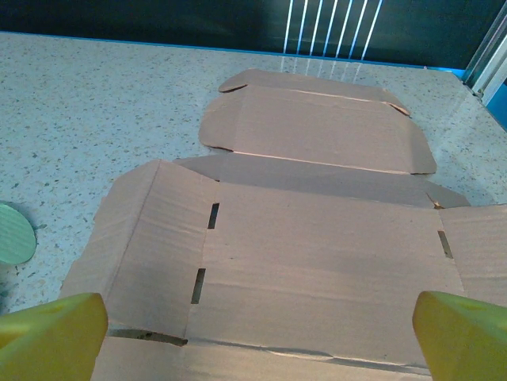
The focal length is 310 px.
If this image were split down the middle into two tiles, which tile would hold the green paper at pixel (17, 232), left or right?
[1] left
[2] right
1
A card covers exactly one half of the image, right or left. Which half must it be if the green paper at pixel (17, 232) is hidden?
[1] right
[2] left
2
